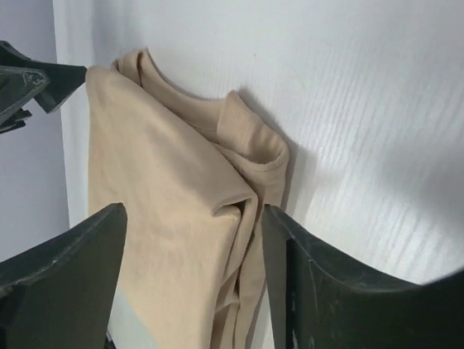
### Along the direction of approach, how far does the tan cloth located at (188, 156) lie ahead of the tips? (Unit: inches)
Around 3.1 in forward.

